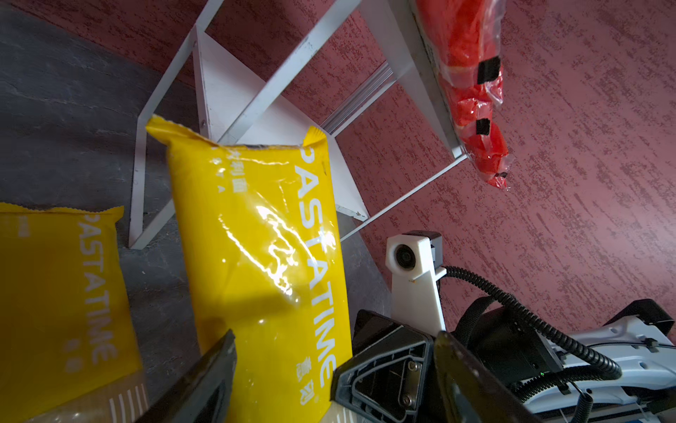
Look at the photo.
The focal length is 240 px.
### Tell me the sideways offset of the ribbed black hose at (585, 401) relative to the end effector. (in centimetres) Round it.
right: 26 centimetres

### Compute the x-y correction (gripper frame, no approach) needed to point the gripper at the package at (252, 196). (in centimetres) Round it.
left: 4 centimetres, up: 5 centimetres

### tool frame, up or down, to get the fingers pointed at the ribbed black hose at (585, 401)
down

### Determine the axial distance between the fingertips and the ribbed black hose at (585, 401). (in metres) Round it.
0.07 metres

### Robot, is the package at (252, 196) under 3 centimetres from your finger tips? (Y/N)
N

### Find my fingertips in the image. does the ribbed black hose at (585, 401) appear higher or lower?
lower

